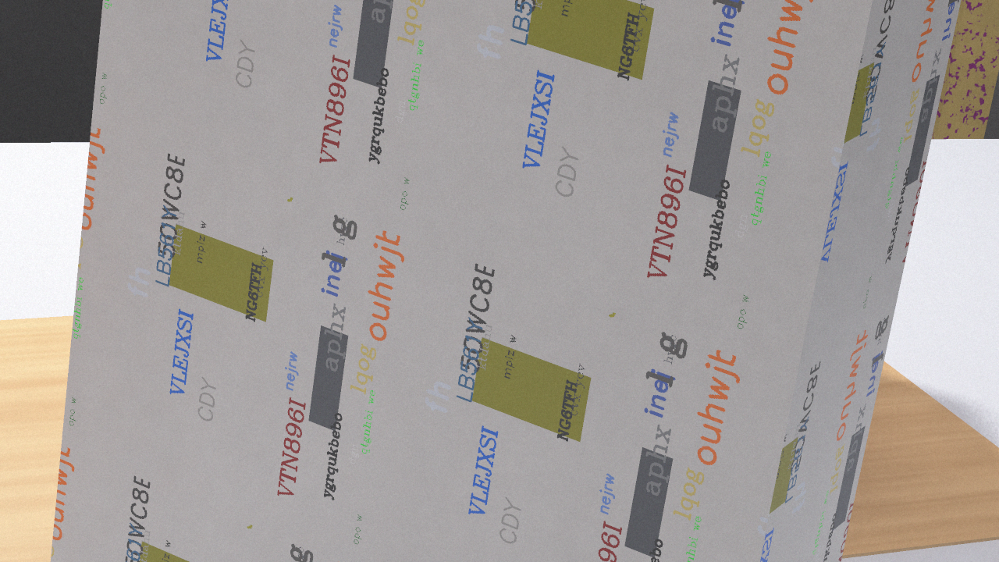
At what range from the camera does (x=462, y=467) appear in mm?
642

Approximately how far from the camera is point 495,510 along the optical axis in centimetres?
64.0

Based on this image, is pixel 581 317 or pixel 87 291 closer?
pixel 581 317

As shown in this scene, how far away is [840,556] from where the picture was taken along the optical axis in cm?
65.8

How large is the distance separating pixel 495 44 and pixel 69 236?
1.450 ft

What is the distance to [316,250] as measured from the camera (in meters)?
0.646

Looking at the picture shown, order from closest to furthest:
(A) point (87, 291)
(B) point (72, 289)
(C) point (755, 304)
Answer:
(C) point (755, 304) < (A) point (87, 291) < (B) point (72, 289)

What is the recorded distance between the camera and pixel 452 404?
0.638 meters

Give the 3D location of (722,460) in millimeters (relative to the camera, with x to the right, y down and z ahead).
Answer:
(48, 39, 606)

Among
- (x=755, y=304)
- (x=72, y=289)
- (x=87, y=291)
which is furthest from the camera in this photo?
(x=72, y=289)

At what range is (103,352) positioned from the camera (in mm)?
688

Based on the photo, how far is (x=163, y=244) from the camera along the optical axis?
669 mm

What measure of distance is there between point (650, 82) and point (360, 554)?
0.473 feet

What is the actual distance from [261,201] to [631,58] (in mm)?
106

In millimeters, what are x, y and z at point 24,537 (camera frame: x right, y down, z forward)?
(-136, 73, 806)

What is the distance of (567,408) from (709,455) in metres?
0.035

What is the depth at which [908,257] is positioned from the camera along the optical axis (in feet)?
3.685

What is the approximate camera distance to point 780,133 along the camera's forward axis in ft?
1.897

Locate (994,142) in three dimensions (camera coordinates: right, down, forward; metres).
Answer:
(0.225, -0.063, 1.277)

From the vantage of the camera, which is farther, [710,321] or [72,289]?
[72,289]

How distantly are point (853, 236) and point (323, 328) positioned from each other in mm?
130

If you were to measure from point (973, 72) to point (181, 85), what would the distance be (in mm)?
2092
